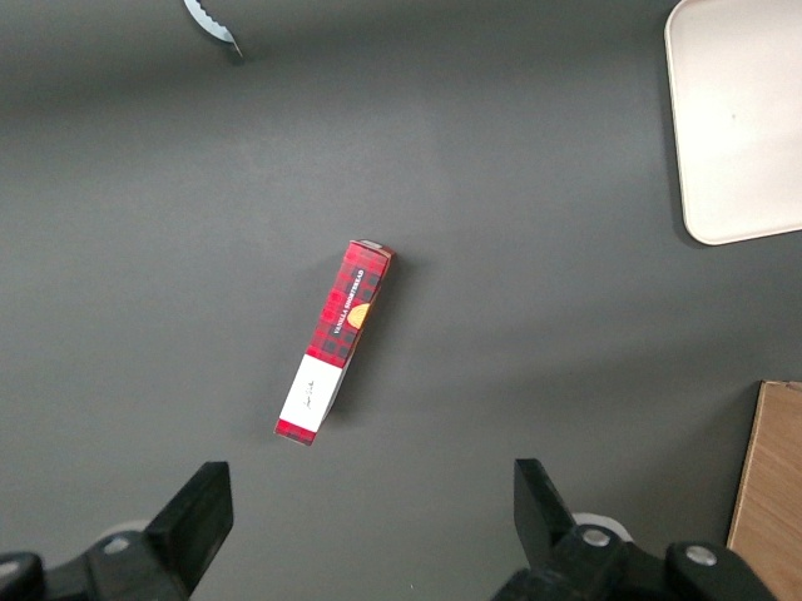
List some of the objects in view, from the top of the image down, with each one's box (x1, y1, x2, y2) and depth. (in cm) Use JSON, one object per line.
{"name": "white plastic tray", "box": [665, 0, 802, 244], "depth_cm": 50.9}
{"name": "red plaid box", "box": [274, 240, 395, 446], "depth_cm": 47.9}

